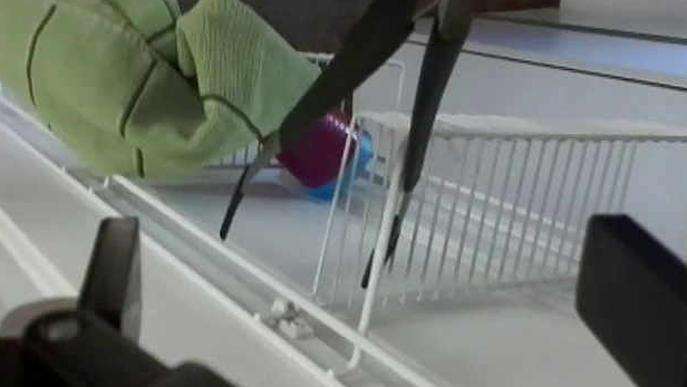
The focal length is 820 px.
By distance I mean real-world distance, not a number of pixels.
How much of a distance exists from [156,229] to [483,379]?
0.239 m

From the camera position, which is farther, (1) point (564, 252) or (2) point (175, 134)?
(1) point (564, 252)

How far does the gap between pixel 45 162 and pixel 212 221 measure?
18.0 cm

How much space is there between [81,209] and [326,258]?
17.6 centimetres

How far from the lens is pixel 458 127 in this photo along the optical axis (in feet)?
1.251

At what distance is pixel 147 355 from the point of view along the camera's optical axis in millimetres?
107

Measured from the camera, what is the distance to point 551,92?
1278 millimetres

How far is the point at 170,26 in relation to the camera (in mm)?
576

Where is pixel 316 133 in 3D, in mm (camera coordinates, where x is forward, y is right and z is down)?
(703, -24, -52)

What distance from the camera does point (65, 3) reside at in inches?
21.84

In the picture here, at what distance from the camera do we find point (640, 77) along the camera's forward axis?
3.858ft

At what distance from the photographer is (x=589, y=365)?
1.511 ft

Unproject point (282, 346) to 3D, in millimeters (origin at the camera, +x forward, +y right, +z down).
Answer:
(401, -30, 74)

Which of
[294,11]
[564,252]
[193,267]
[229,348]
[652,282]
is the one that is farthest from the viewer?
[294,11]

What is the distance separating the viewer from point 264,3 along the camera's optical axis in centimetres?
152.0

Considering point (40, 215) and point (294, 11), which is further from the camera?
point (294, 11)

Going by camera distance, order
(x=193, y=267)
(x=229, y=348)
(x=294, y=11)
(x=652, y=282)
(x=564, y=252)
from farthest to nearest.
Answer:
(x=294, y=11) > (x=564, y=252) > (x=193, y=267) > (x=229, y=348) > (x=652, y=282)

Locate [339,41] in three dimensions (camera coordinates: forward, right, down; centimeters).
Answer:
(164.5, -1.0, -30.4)

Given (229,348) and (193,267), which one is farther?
(193,267)

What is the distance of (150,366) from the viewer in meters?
0.101

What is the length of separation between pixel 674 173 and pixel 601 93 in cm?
14.4

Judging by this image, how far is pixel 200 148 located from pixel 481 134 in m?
0.225

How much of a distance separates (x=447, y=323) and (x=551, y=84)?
0.855 metres
